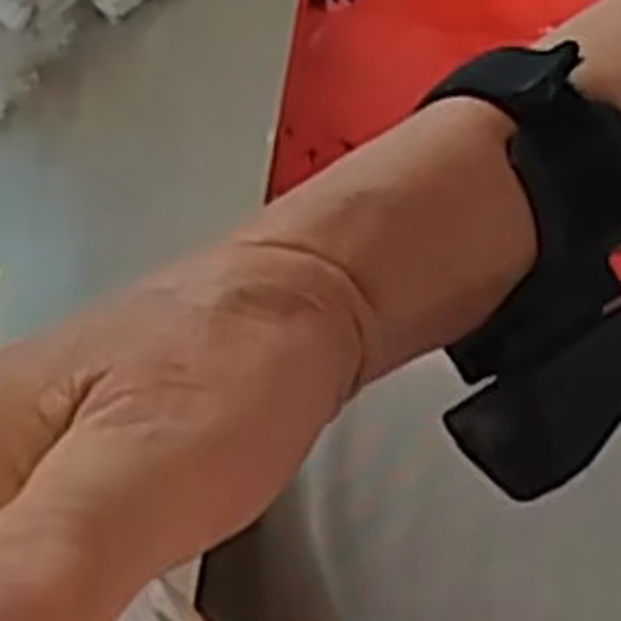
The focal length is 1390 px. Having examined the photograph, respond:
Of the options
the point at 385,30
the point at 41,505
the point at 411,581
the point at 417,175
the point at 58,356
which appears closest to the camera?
the point at 41,505

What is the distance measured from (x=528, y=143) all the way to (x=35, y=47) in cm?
37.6

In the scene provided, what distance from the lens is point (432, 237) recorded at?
29.1cm

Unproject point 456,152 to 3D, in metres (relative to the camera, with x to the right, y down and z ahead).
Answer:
(0.031, -0.034, 0.295)

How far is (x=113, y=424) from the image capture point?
0.224 meters

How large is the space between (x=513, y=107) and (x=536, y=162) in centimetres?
1.3

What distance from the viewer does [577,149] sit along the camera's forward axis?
306 millimetres

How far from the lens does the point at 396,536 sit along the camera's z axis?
0.555m

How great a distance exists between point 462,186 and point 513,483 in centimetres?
7.6

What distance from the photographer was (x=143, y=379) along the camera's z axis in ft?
0.758

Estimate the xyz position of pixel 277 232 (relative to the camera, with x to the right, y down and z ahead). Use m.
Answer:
(-0.006, -0.015, 0.273)

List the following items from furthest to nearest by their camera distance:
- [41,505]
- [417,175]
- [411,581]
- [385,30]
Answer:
[385,30] → [411,581] → [417,175] → [41,505]

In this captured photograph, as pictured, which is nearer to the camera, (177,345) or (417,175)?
(177,345)

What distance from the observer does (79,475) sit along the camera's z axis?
21.6 cm

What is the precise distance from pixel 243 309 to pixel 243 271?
0.011 m

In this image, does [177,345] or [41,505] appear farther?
[177,345]

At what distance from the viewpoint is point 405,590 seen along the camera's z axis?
21.19 inches

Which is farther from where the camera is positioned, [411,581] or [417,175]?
[411,581]

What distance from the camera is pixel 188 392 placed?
23.1cm

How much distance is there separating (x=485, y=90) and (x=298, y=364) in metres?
0.091

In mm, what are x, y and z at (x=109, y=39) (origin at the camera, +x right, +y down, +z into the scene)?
(-91, -124, 634)

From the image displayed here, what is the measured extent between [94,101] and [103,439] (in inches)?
16.87

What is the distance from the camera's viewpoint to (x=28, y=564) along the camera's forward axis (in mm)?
203
